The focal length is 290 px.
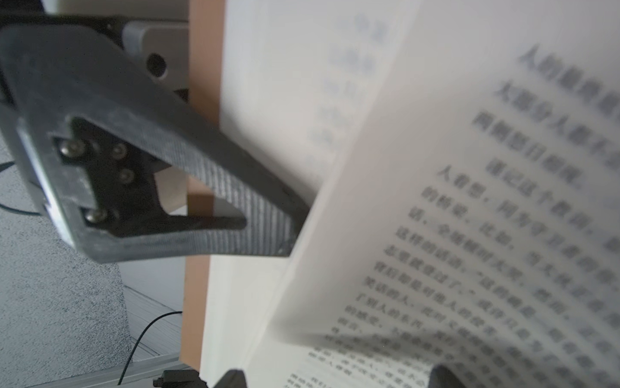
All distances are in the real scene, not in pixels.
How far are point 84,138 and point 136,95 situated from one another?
0.022 m

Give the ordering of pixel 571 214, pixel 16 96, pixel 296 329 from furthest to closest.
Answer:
pixel 296 329
pixel 16 96
pixel 571 214

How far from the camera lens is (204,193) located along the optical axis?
88mm

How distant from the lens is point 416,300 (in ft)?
0.276

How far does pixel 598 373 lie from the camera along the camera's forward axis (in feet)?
0.232

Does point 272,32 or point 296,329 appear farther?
point 296,329

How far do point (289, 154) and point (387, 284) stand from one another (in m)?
0.046

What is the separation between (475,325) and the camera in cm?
8.1

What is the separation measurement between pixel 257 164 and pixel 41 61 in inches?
2.09

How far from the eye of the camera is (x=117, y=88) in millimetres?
75

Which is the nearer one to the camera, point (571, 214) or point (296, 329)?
point (571, 214)

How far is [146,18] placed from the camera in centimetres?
9.4

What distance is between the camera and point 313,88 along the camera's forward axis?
0.226ft

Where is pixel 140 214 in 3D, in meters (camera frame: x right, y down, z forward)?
(-0.052, 0.006, 0.096)

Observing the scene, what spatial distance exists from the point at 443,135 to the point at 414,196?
0.62 inches

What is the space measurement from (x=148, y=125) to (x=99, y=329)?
61.4cm

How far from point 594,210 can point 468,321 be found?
0.043 m

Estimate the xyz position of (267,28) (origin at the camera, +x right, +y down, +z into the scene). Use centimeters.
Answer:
(-0.9, -3.4, 6.7)

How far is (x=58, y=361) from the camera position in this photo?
527mm

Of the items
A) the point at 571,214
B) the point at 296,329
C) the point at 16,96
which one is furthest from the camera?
the point at 296,329

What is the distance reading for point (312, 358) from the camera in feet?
0.371

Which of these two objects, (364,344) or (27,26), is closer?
(27,26)

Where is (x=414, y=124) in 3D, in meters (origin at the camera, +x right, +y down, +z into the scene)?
(0.023, -0.014, 0.060)
